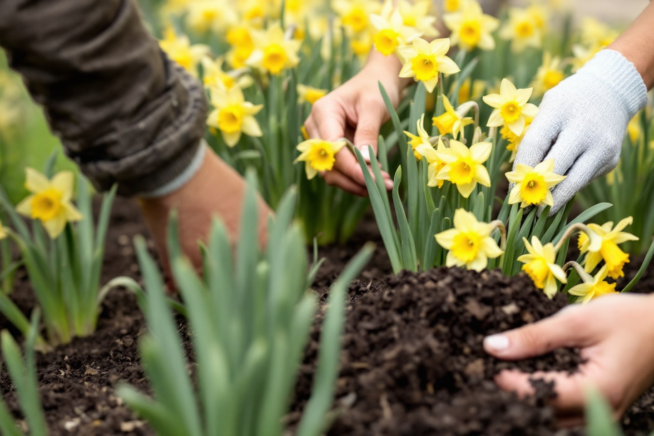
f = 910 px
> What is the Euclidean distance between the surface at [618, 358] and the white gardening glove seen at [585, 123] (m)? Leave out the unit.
0.236
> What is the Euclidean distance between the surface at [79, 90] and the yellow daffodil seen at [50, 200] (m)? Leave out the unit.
0.121
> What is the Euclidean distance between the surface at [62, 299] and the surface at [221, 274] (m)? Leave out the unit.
0.384
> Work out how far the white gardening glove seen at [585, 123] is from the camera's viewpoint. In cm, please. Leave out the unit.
80.9
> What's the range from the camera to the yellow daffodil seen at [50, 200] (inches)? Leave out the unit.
35.1
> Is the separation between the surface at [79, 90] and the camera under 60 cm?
No.
